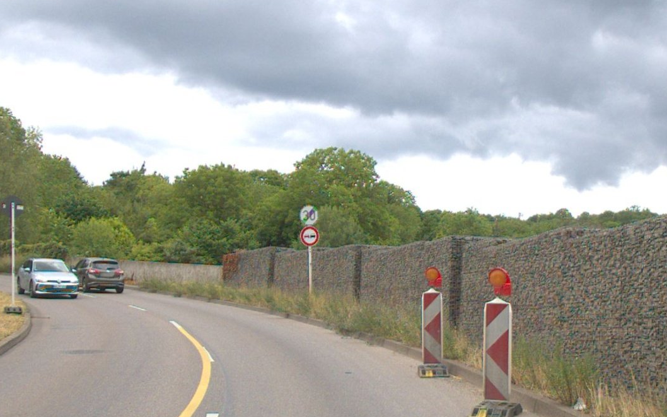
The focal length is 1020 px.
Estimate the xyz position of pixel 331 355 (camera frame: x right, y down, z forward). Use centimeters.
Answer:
(-4, 252, 1823)

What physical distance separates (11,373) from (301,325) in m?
12.3

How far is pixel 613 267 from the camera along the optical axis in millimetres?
12013

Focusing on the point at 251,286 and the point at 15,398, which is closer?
the point at 15,398

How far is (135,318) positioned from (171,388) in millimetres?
17171

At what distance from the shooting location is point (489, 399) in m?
11.0

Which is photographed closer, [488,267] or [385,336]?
[488,267]

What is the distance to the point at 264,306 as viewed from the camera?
34.2 metres

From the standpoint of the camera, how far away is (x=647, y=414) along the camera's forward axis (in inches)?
373

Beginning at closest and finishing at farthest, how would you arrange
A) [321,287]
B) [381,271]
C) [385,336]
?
[385,336], [381,271], [321,287]

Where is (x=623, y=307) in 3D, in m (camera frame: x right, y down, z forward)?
(3.34, 1.09, 11.63)

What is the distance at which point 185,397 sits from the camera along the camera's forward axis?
12402 millimetres

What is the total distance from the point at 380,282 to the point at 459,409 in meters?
15.7

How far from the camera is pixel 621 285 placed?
1171 cm

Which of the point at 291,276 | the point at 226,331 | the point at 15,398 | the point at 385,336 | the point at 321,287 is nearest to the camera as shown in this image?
the point at 15,398

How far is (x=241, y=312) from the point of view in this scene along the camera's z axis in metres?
33.6

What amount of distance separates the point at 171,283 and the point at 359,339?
2571 centimetres

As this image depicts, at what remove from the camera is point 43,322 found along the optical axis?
28496 millimetres

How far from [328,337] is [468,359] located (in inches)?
288

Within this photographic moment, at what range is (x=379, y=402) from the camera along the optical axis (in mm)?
11972

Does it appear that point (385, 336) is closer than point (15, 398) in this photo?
No

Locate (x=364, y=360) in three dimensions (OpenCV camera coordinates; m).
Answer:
(0.52, 2.47, 17.26)

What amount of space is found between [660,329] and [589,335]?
2042mm
